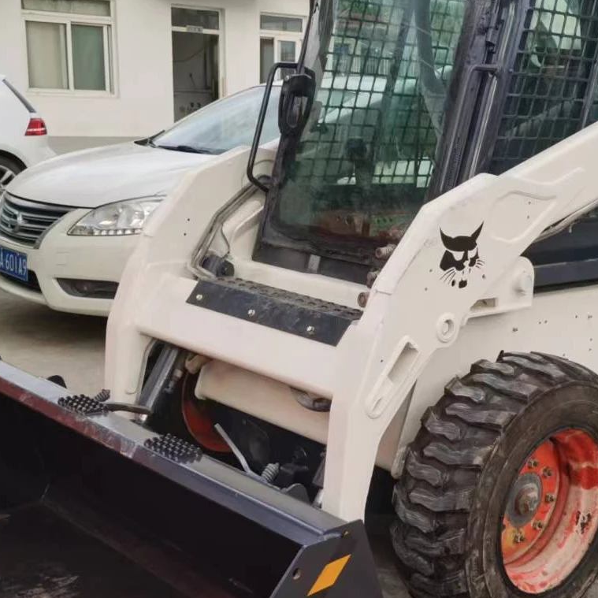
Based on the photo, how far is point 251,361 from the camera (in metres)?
3.32

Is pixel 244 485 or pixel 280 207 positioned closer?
pixel 244 485

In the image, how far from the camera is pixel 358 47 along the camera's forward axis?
3.71 m

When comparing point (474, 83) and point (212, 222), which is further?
point (212, 222)

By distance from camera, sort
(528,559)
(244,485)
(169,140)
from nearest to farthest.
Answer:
(244,485), (528,559), (169,140)

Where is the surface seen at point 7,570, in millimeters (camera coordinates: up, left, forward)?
(-911, 976, 3563)

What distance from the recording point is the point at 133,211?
654cm

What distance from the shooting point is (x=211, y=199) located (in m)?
4.00

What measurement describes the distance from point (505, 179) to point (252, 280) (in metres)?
1.10

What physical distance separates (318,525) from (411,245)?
0.84 metres

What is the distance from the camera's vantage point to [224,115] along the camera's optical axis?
7657mm

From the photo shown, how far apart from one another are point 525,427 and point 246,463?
3.48 ft

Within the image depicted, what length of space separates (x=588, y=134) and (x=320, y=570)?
1.71m

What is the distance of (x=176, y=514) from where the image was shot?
3415 millimetres

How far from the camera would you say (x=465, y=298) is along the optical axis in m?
3.10

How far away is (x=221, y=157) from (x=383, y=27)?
80cm

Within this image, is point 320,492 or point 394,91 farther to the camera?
point 394,91

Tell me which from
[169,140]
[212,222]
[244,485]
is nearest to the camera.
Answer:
[244,485]

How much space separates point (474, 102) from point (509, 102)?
0.13m

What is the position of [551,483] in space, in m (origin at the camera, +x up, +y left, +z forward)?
(-0.60, -0.83, 3.42)

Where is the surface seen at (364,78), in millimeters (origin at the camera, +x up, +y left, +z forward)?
(755, -226, 3700)

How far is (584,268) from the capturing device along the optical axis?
365cm

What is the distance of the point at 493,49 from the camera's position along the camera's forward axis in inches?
130
